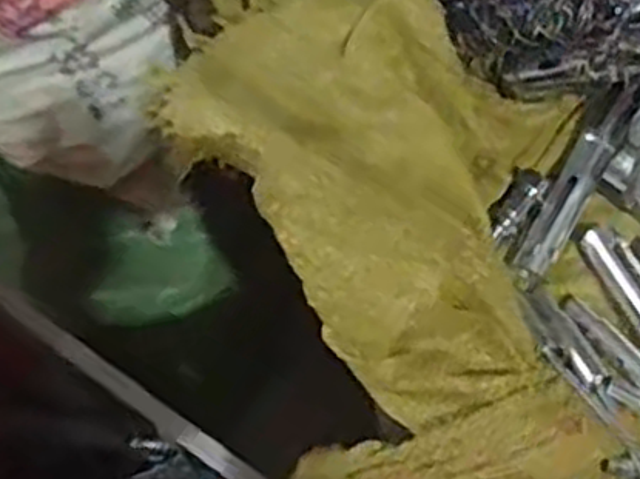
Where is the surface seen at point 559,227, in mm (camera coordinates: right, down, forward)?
(106, -5, 414)

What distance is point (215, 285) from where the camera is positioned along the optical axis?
36.07 inches

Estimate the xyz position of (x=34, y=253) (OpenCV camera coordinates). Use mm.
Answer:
(-220, 9, 844)

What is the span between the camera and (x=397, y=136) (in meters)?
0.419

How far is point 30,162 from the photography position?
73.3 centimetres

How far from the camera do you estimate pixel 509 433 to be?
369 millimetres

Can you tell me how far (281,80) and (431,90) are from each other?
0.215 ft

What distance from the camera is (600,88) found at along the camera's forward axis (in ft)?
1.442

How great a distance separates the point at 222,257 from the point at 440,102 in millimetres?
513

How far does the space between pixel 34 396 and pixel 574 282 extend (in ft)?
1.412

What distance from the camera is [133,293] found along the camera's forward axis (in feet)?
2.921

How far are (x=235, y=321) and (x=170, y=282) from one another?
7.4 cm

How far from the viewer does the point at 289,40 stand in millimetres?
442

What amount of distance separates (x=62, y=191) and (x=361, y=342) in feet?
1.629

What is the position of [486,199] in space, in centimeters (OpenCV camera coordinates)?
(7.4, -1.7, 41.4)

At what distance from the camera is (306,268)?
1.276 feet

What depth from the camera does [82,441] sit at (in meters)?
0.730

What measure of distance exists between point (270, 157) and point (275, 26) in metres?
0.088
